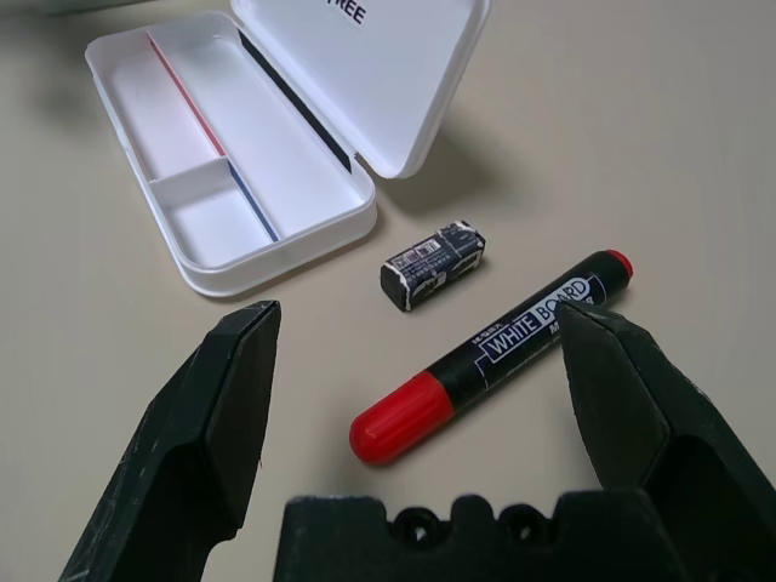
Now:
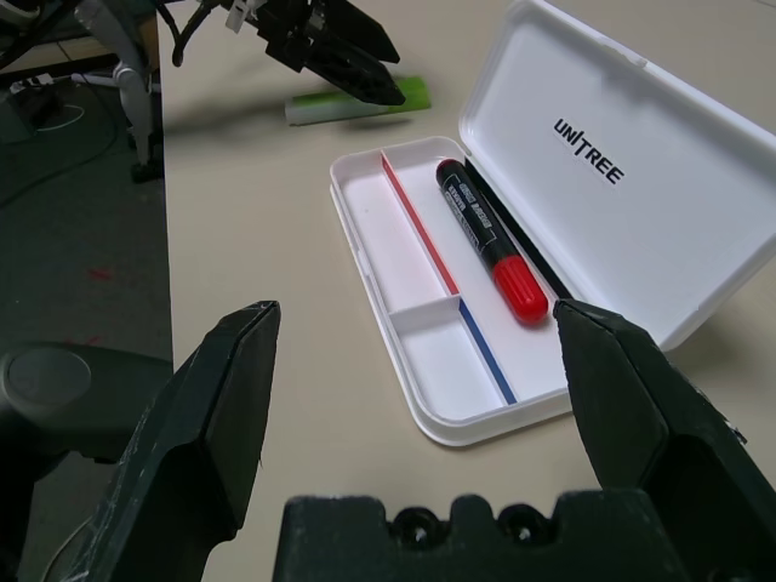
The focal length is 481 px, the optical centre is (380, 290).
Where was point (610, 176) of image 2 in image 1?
[356, 16]
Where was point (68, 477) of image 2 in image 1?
out of view
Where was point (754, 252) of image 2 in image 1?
[459, 57]
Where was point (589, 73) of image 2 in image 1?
out of view
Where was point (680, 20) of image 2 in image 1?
out of view
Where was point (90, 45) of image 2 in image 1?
out of view
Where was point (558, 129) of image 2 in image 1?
out of view
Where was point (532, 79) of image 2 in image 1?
out of view
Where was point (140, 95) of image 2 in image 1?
out of view
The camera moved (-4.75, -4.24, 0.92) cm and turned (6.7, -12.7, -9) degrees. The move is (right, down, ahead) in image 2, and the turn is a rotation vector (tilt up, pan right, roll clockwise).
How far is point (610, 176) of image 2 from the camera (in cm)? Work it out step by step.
In image 1: (356, 16)
Lens distortion: small
With the camera's turn undone = (356, 16) rotated by (-6.7, 12.7, 9) degrees = (499, 89)
Parallax in x = 499 − 610 = -111 px
Pixels from centre = 499 − 380 = 119 px
Depth = (focal length × move right − pixels from centre × move ahead) / parallax = (481 × (-4.75) − 119 × 0.92) / (-111) = (-2284.75 − 109.48) / (-111) = -2394.23 / (-111) = 21.6 cm
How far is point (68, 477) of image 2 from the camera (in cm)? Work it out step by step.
In image 1: out of view, so can't triangulate
Depth by eye ≈ 99.8 cm
